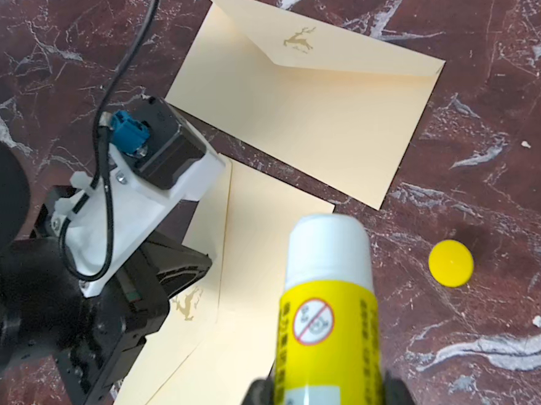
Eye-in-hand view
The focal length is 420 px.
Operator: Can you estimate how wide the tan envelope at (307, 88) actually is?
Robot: Best guess: 10.7 centimetres.
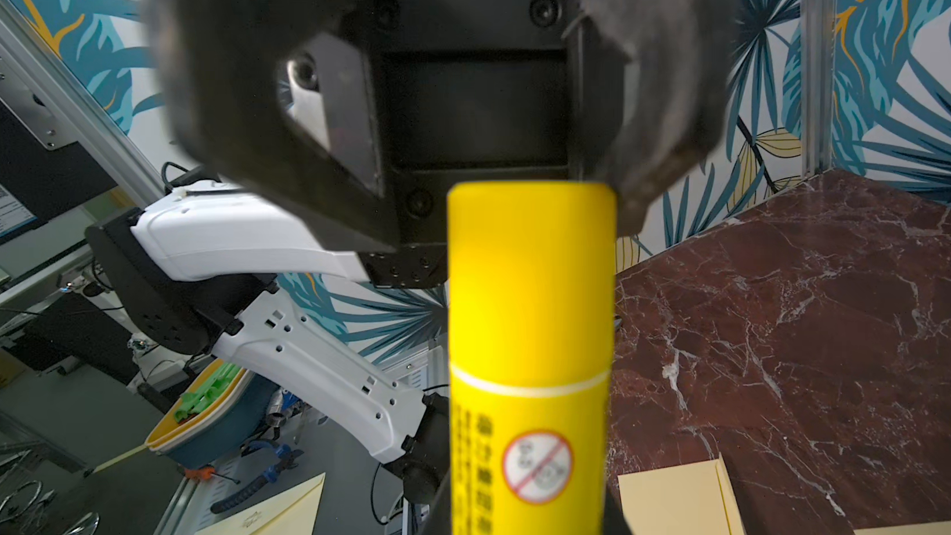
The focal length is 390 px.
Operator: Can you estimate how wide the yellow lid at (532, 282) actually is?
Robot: Best guess: 2.3 centimetres.
